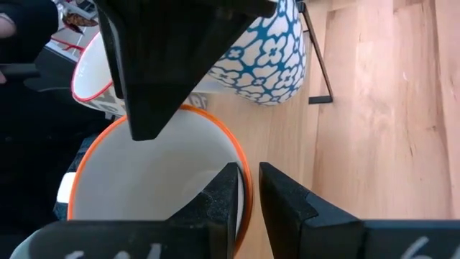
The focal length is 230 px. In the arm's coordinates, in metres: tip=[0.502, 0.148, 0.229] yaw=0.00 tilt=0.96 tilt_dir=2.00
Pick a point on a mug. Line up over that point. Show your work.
Mug: pixel (133, 173)
Going straight down, the gripper lands at: (333, 221)
Error right in the picture ≈ -0.071 m
Error up in the picture ≈ 0.007 m
Picture right, in the arm's axes = (cos(yaw), sin(yaw)) = (cos(0.00), sin(0.00)) = (1.000, 0.000)
Picture up, in the arm's axes = (-sin(yaw), cos(yaw)) = (0.000, 1.000)
Move = error right × picture right + error up × picture up = -0.071 × (1.000, 0.000) + 0.007 × (0.000, 1.000) = (-0.071, 0.007) m
Target = tip + move = (0.502, 0.148) + (-0.071, 0.007) = (0.431, 0.155) m
Length of the move = √((-0.071)² + 0.007²) = 0.071 m
Already lined up (within 0.02 m)? 0.071 ≥ 0.02, so no
